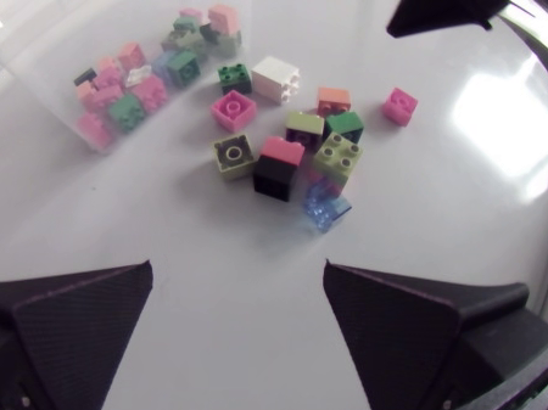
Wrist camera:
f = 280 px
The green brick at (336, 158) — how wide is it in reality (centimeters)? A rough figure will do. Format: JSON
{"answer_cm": 3}
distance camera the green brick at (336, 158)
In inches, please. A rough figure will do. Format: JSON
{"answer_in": 8}
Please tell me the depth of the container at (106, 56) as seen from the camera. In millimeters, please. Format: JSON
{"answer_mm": 190}
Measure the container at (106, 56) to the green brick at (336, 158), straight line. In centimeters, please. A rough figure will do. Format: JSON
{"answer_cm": 21}
